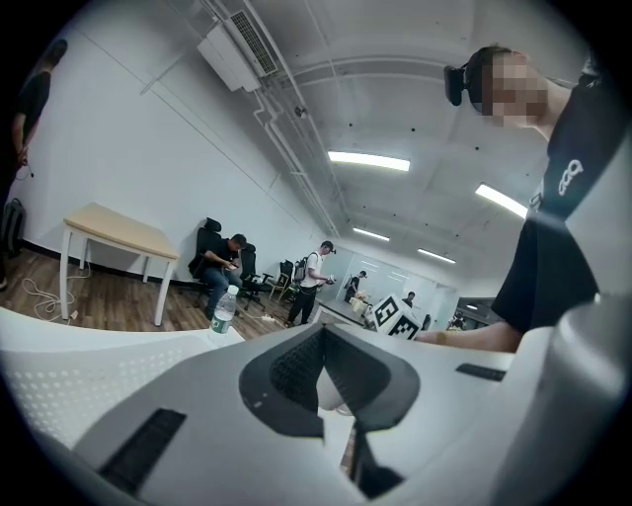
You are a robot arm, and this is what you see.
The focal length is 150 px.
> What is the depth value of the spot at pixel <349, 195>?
4.495 meters
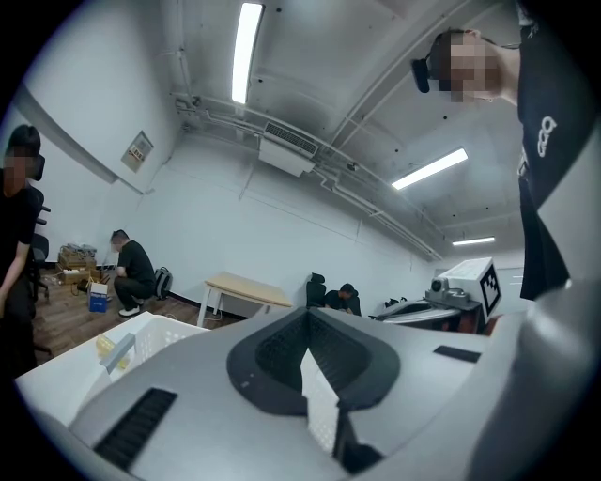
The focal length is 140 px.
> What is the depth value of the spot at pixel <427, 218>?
2.741 meters
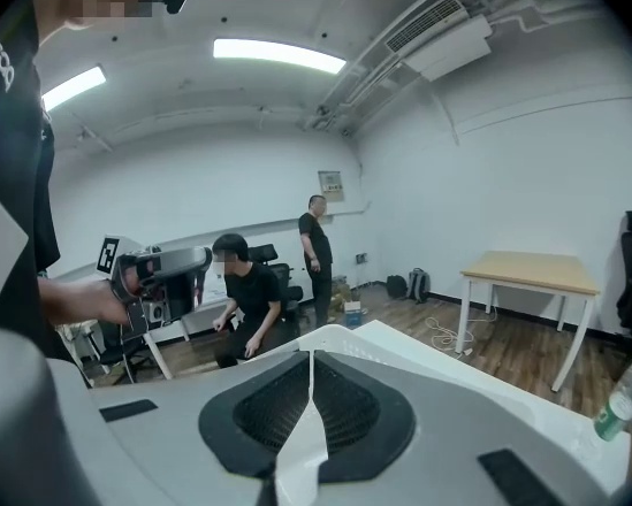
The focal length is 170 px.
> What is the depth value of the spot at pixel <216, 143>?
2.157 meters
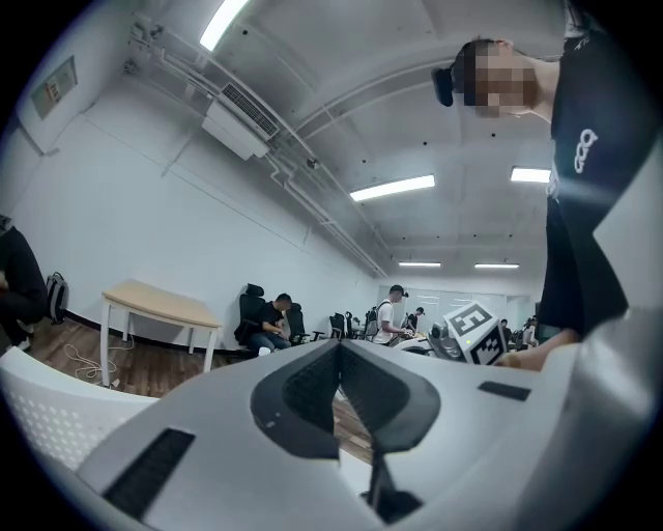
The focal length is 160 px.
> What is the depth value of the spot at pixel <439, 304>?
4.219 meters
